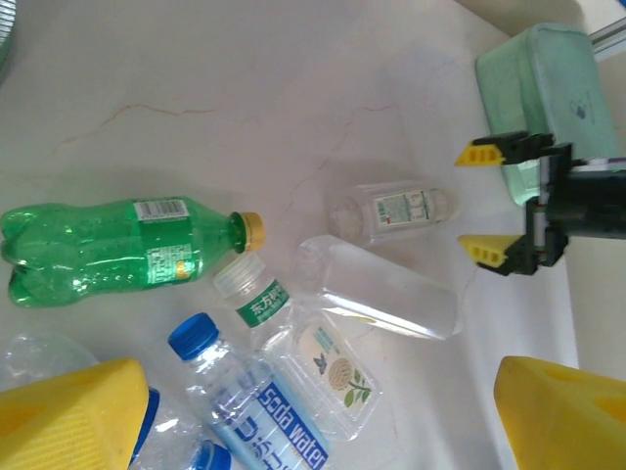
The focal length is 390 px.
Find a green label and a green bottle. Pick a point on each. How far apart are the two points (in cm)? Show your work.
Green label: pixel (261, 308), depth ~ 29.0 cm
Green bottle: pixel (70, 254), depth ~ 21.3 cm
Difference in the image plane ~ 10.6 cm
Depth difference = 29.0 - 21.3 = 7.7 cm
Total distance = sqrt(difference in the image plane**2 + depth difference**2) = sqrt(10.6**2 + 7.7**2) = 13.1 cm
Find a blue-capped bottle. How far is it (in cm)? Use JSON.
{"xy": [238, 392], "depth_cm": 25.8}
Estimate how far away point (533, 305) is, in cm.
58.3
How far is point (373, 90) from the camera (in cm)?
45.2
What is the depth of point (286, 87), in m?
0.382
